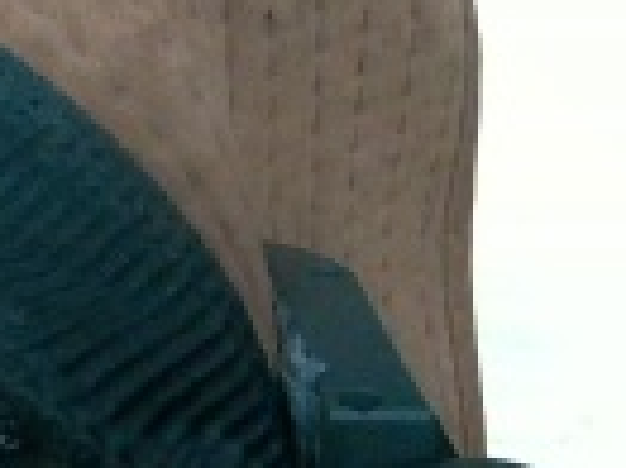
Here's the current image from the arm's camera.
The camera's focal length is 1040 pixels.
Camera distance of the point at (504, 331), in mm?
Approx. 274 mm.
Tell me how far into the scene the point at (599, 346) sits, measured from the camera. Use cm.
Approx. 27.6 cm.
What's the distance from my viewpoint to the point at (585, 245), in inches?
Approx. 11.6 in.
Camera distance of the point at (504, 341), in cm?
Approx. 27.2 cm.
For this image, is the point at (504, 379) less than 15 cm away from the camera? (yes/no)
No.
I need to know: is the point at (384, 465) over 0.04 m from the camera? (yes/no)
Yes.
